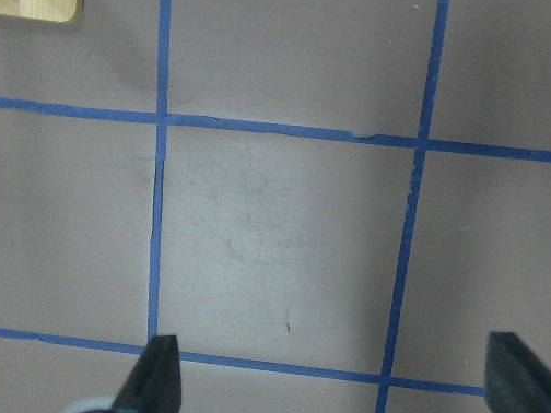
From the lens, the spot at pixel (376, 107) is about 45.9 centimetres away.
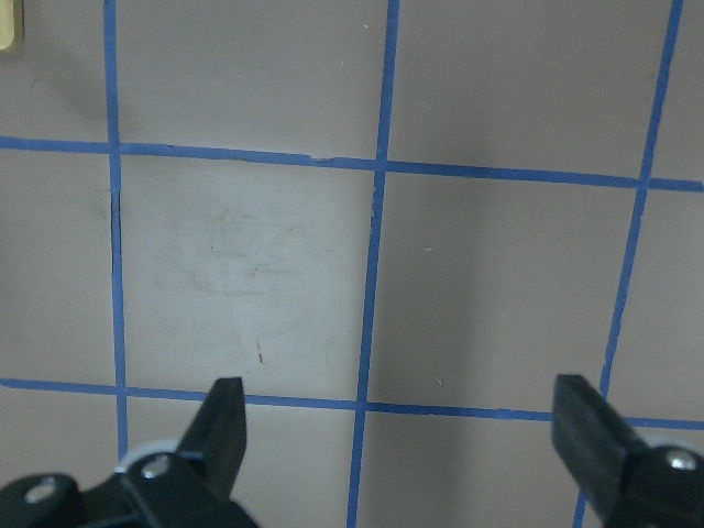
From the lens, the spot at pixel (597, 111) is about 45.5 centimetres away.
